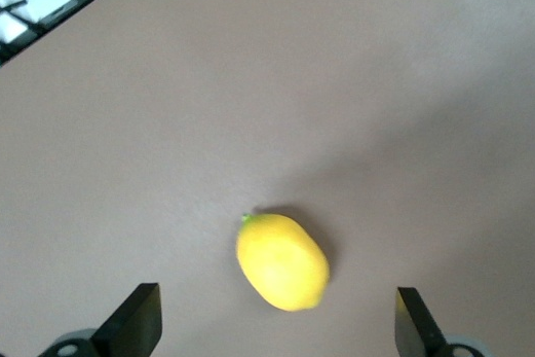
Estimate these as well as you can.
At full length, the lemon measures close to 3.7 in.
